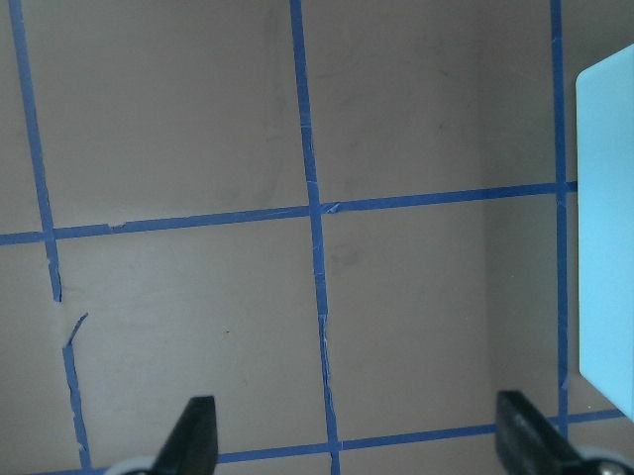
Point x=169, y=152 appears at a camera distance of 16.5 inches.
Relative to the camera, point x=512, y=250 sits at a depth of 17.6 inches.
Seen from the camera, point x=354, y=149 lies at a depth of 16.8 inches.
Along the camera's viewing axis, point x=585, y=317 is 17.7 inches out.
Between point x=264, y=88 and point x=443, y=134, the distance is 6.7 inches.
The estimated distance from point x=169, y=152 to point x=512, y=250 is 13.4 inches.
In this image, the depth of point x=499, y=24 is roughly 16.5 inches.
